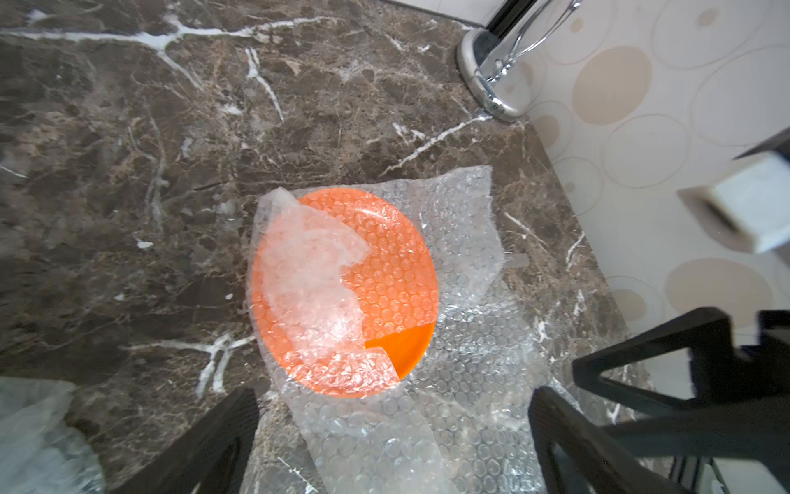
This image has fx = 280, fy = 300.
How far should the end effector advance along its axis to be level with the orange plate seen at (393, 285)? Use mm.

139 millimeters forward.

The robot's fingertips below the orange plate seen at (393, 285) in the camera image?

Yes.

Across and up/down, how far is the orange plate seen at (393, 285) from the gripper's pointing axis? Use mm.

2 millimeters right and 49 millimeters down.

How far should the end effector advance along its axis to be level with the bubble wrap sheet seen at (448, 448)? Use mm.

74 millimeters forward.

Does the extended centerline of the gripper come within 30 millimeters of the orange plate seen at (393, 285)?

No.

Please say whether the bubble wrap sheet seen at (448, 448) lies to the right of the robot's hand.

Yes.

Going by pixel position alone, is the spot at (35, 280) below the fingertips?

No.

